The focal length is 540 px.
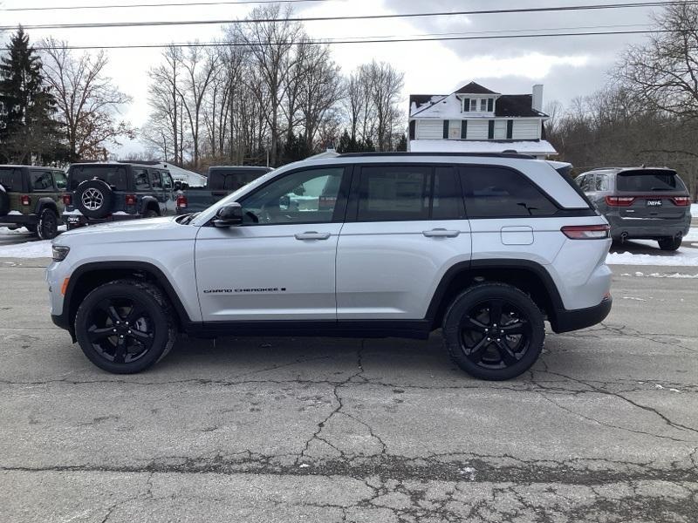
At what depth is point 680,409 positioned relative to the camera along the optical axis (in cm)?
398

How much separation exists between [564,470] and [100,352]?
371cm

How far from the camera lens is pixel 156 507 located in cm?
275

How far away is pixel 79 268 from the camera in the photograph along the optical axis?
4496 millimetres

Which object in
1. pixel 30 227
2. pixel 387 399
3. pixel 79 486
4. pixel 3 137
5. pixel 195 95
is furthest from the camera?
pixel 195 95

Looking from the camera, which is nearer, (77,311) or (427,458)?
(427,458)

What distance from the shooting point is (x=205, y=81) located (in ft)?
194

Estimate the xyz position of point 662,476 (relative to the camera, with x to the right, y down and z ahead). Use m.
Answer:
(1.77, 1.21, 3.06)

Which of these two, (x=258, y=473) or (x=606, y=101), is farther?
(x=606, y=101)

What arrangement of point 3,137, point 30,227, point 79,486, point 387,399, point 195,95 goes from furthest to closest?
point 195,95 > point 3,137 > point 30,227 > point 387,399 > point 79,486

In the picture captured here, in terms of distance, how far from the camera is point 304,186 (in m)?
4.57

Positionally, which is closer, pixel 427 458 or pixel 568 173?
pixel 427 458

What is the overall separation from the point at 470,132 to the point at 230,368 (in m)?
46.5

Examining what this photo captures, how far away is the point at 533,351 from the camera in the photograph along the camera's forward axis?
14.5 ft

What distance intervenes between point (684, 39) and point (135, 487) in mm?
34307

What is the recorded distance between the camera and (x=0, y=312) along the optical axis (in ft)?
23.0

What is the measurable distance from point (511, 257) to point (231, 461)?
2.57 metres

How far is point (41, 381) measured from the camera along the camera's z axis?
452 cm

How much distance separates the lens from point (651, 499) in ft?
9.30

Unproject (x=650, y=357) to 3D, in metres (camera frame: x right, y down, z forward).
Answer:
(2.90, 0.93, 5.23)

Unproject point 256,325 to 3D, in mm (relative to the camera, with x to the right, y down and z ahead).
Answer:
(-765, 533, 4516)

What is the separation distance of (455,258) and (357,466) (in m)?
1.85

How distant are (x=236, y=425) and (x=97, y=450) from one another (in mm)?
859
